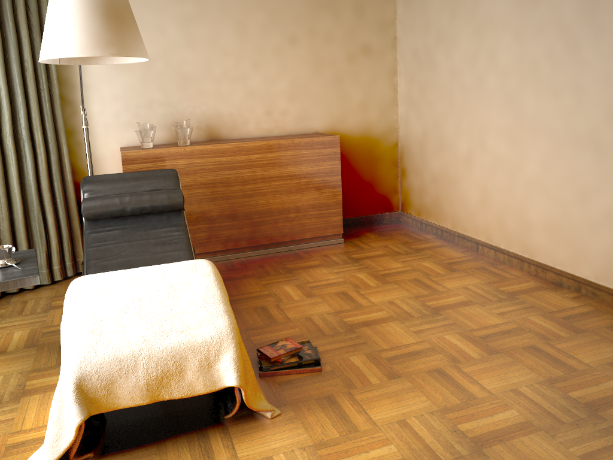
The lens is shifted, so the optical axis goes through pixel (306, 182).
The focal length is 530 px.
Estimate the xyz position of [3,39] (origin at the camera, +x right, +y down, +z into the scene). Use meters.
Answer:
(-1.95, -0.92, 3.41)

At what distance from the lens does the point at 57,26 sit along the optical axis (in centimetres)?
211

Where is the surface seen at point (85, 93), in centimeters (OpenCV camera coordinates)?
(-167, -67, 399)

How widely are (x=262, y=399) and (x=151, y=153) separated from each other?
7.30 feet

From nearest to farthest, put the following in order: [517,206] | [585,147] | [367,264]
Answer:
[585,147]
[517,206]
[367,264]

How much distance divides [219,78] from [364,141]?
1416mm

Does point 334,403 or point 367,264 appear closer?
point 334,403

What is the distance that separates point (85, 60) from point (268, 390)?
1.71m

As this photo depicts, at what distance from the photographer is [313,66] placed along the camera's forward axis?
15.0 feet

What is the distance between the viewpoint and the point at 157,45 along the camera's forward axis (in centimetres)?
412

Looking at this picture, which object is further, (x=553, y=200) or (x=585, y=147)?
(x=553, y=200)

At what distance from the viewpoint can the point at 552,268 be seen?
330 cm

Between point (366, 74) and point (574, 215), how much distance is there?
2.26m

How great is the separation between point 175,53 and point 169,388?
9.64 ft

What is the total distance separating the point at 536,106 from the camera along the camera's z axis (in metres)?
3.30

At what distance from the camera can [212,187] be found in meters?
3.97

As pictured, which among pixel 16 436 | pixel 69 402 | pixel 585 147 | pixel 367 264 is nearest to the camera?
pixel 69 402

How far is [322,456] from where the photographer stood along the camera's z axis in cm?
181

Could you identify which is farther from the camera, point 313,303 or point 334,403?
point 313,303

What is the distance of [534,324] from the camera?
274 centimetres

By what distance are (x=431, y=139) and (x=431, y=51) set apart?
714 millimetres

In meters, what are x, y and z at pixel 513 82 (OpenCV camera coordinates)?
(1.36, -0.66, 3.47)

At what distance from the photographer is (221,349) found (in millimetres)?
1939
